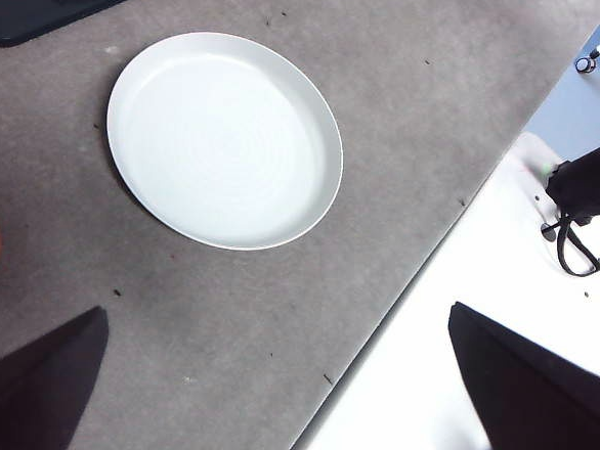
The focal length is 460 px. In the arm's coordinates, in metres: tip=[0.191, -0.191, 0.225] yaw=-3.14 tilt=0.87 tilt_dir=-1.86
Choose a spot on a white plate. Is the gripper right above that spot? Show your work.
White plate: pixel (223, 138)
Spot straight below the gripper: (179, 390)
Offset right in the image ≈ 0.015 m
Offset up in the image ≈ 0.187 m
Image right, in the arm's axes = (cos(yaw), sin(yaw)) = (cos(-3.14), sin(-3.14)) = (-1.000, -0.002)
Image up, in the arm's axes = (-sin(yaw), cos(yaw)) = (0.002, -1.000)
Move = offset right * image right + offset up * image up = 0.015 * (-1.000, -0.002) + 0.187 * (0.002, -1.000) = (-0.015, -0.187) m
New position = tip + move = (0.191, -0.191) + (-0.015, -0.187) = (0.176, -0.378) m
Distance to move = sqrt((-0.015)^2 + (-0.187)^2) = 0.188 m
Lined up (within 0.02 m)? 0.188 >= 0.02, so no
